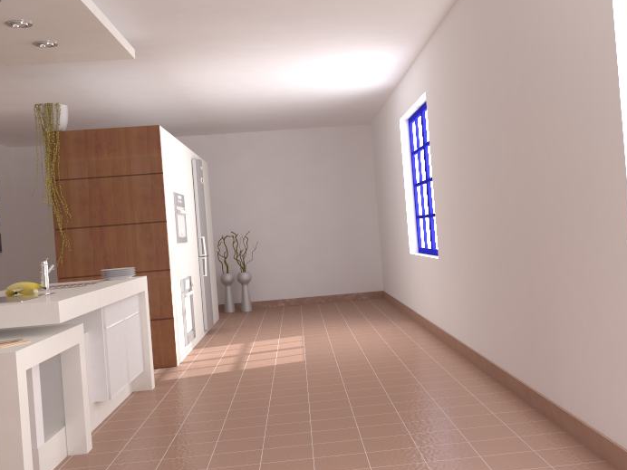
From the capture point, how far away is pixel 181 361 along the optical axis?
6981mm

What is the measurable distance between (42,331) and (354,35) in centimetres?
336

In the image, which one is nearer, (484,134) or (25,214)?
(484,134)

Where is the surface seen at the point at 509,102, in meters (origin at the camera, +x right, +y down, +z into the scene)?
(1.05, -0.71, 4.24)

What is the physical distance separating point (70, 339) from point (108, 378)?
80 centimetres

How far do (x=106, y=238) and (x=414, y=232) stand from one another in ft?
10.8

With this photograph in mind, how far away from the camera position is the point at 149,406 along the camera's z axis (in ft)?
17.1

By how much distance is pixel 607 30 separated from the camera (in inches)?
113

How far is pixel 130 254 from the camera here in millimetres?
6728

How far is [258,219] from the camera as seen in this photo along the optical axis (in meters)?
11.5

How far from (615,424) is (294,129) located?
8.76 meters

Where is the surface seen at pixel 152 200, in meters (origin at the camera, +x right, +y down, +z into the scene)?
(-1.32, -0.29, 6.73)

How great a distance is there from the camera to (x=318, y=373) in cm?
582

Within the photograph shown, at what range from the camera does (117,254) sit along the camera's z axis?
6724mm

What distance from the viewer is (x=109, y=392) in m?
4.72

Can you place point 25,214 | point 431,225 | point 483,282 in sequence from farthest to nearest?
point 25,214, point 431,225, point 483,282

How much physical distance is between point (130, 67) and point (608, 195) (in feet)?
15.7

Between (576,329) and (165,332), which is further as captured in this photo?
(165,332)

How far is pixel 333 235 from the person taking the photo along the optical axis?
37.7 feet

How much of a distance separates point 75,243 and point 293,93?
9.68 ft

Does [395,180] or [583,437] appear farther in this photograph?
[395,180]

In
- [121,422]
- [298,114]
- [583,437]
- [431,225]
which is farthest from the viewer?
[298,114]

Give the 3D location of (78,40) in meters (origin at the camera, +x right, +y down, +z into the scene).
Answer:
(-1.50, -1.25, 5.23)
